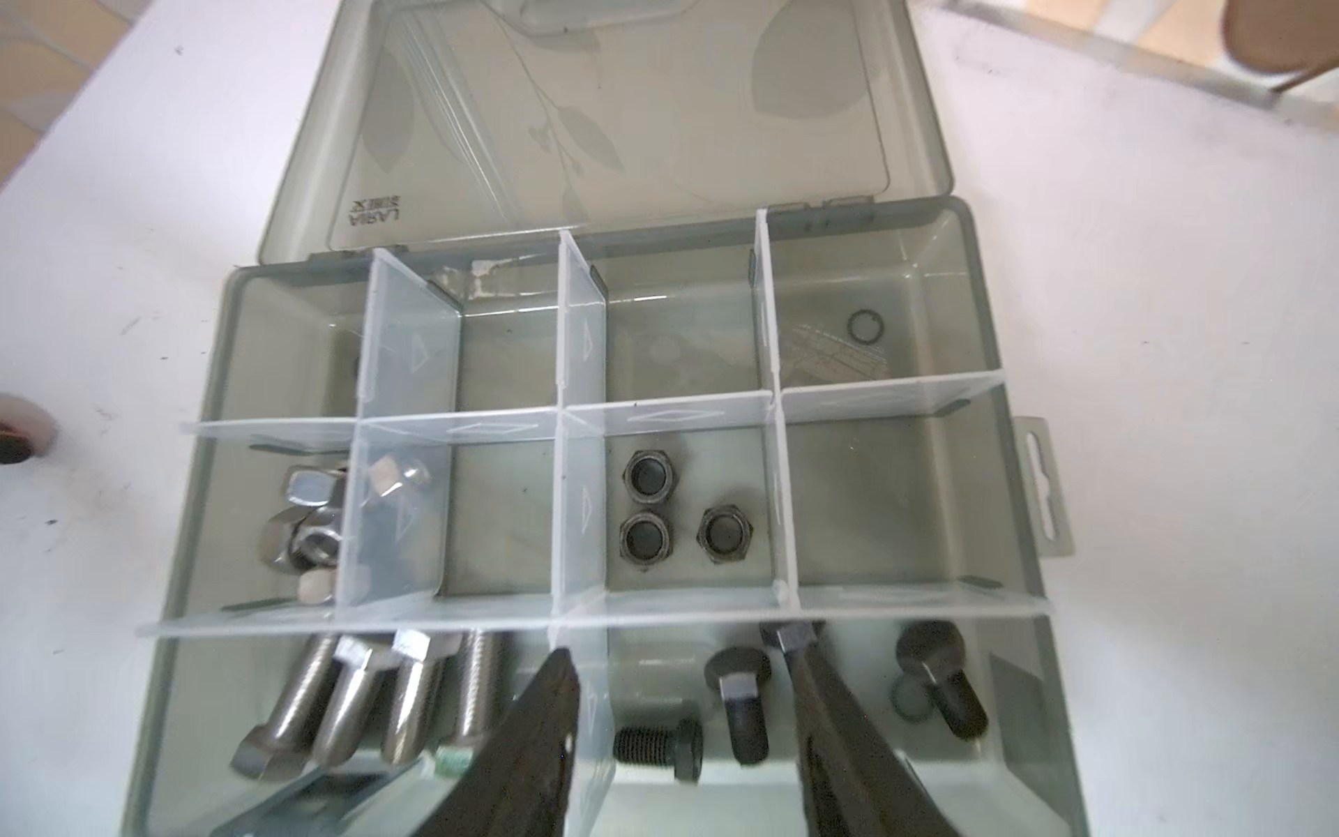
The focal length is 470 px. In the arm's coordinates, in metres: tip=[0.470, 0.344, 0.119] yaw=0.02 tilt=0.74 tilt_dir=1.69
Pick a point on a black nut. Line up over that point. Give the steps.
Black nut: at (727, 530)
Spot straight below the gripper: (705, 615)
Gap right in the picture ≈ 0.010 m
Gap up in the picture ≈ 0.031 m
Picture right, in the arm's axes = (cos(yaw), sin(yaw)) = (cos(0.02), sin(0.02)) = (1.000, 0.020)
Picture up, in the arm's axes = (-sin(yaw), cos(yaw)) = (-0.020, 1.000)
Move = gap right · picture right + gap up · picture up = 0.010 · (1.000, 0.020) + 0.031 · (-0.020, 1.000) = (0.009, 0.031) m
New position = tip + move = (0.470, 0.344) + (0.009, 0.031) = (0.479, 0.375) m
Distance to move = √(0.009² + 0.031²) = 0.032 m
Lined up to begin with (within 0.02 m)? 0.032 ≥ 0.02, so no
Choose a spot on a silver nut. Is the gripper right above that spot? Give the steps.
Silver nut: at (276, 553)
Spot straight below the gripper: (705, 615)
Gap right in the picture ≈ -0.174 m
Gap up in the picture ≈ 0.020 m
Picture right, in the arm's axes = (cos(yaw), sin(yaw)) = (cos(0.02), sin(0.02)) = (1.000, 0.020)
Picture up, in the arm's axes = (-sin(yaw), cos(yaw)) = (-0.020, 1.000)
Move = gap right · picture right + gap up · picture up = -0.174 · (1.000, 0.020) + 0.020 · (-0.020, 1.000) = (-0.174, 0.017) m
New position = tip + move = (0.470, 0.344) + (-0.174, 0.017) = (0.296, 0.361) m
Distance to move = √((-0.174)² + 0.017²) = 0.175 m
Lined up (within 0.02 m)? 0.175 ≥ 0.02, so no
